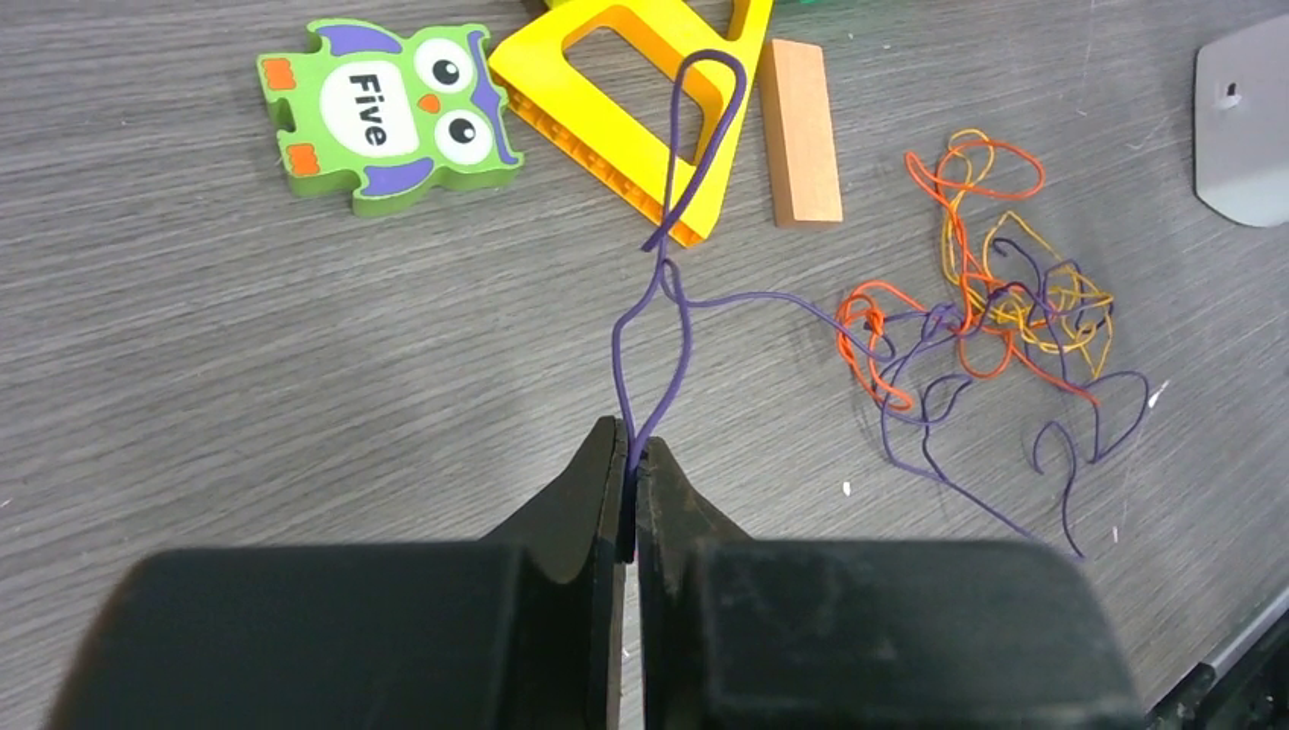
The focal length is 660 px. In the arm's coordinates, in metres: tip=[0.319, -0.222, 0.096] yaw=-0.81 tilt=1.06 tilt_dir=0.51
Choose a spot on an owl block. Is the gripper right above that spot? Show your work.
Owl block: pixel (388, 107)
Going straight down, the gripper lands at: (535, 449)
Offset right in the image: about -0.053 m
Offset up in the image: about 0.101 m
Image right, in the arm's axes = (cos(yaw), sin(yaw)) = (cos(-0.81), sin(-0.81)) = (0.689, -0.724)
Image up, in the arm's axes = (-sin(yaw), cos(yaw)) = (0.724, 0.689)
Move = offset right * image right + offset up * image up = -0.053 * (0.689, -0.724) + 0.101 * (0.724, 0.689) = (0.037, 0.108) m
New position = tip + move = (0.319, -0.222) + (0.037, 0.108) = (0.356, -0.114) m
Distance to move = sqrt(0.037^2 + 0.108^2) = 0.114 m
Lined up (within 0.02 m)? 0.114 >= 0.02, so no
